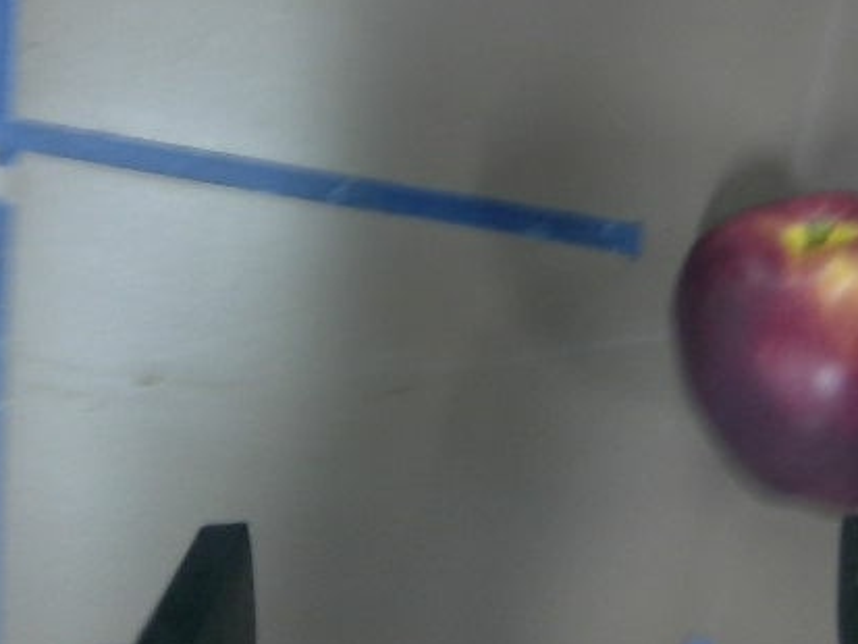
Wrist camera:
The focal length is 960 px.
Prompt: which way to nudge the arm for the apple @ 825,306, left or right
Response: right

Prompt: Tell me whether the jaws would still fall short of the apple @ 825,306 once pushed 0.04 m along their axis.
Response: yes

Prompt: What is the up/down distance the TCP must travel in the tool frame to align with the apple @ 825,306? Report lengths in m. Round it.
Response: up: 0.02

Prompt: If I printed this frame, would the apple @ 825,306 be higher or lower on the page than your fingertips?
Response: higher

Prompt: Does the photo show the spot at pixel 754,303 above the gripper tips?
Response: yes

